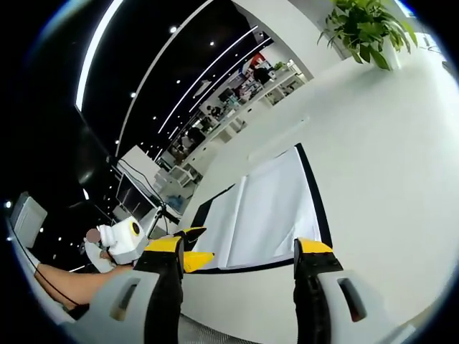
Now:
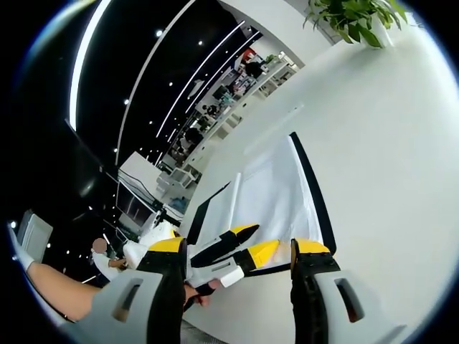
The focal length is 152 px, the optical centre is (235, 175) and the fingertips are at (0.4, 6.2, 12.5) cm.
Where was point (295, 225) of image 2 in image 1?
[297, 227]
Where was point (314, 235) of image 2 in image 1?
[314, 237]
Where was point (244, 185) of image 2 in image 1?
[248, 188]
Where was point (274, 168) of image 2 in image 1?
[279, 175]
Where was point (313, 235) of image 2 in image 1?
[313, 237]
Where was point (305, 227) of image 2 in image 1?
[307, 230]
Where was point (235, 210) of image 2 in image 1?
[239, 211]
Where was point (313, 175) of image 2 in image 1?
[315, 185]
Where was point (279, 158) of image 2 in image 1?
[285, 167]
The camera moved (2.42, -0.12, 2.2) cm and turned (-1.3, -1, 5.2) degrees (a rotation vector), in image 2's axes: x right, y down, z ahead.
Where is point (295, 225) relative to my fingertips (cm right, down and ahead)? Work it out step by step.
In image 1: (297, 227)
Lens distortion: too large to triangulate
Depth by eye ≈ 18.6 cm
Right of the camera ≈ 8.1 cm
Down from the camera ≈ 6.8 cm
From the fingertips = (right, down, depth) - fingertips = (8.1, 6.8, 18.6) - (0.4, 6.2, 12.5) = (7.7, 0.6, 6.1) cm
Is that point where the fingertips would close? no
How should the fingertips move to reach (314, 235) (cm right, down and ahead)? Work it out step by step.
In image 1: (314, 237)
Lens distortion: too large to triangulate
Depth by eye ≈ 15.5 cm
Right of the camera ≈ 9.5 cm
Down from the camera ≈ 7.3 cm
From the fingertips = (right, down, depth) - fingertips = (9.5, 7.3, 15.5) - (0.4, 6.2, 12.5) = (9.1, 1.1, 3.0) cm
Is that point where the fingertips would close? no
